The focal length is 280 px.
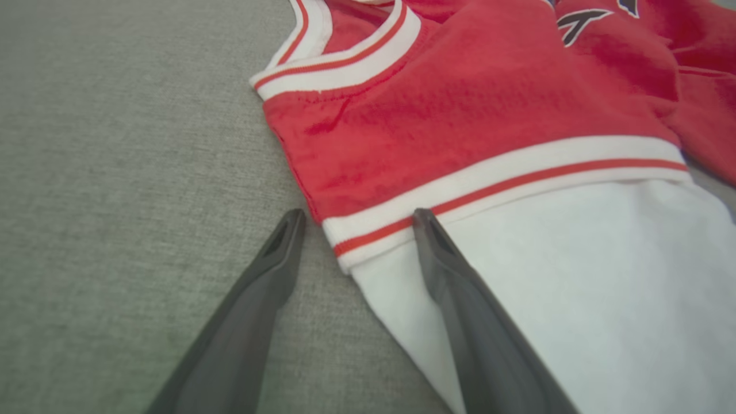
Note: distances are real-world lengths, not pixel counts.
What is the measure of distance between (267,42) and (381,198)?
107 mm

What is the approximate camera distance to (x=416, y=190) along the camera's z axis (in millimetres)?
115

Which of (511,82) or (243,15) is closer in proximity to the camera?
(511,82)

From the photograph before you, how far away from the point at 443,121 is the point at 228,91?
0.097m

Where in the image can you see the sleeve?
(575, 275)

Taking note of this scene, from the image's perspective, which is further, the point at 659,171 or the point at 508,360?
the point at 659,171

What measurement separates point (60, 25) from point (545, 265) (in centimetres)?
27.1

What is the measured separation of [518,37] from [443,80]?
49 mm

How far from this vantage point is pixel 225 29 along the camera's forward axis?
0.499ft

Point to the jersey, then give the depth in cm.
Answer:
(460,104), 12.7 cm

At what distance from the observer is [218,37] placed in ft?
0.481

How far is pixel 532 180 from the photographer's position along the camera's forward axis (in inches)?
4.64

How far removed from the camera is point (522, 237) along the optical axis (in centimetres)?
11.0

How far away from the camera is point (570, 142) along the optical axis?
0.123 metres

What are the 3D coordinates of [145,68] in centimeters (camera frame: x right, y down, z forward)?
(-10.3, -6.1, 12.7)

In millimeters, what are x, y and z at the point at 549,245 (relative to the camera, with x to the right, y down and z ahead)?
(72, 18, 109)

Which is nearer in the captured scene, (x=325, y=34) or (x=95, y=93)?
(x=95, y=93)

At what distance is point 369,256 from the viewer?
10.0cm

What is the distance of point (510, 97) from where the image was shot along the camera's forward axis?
0.127 meters
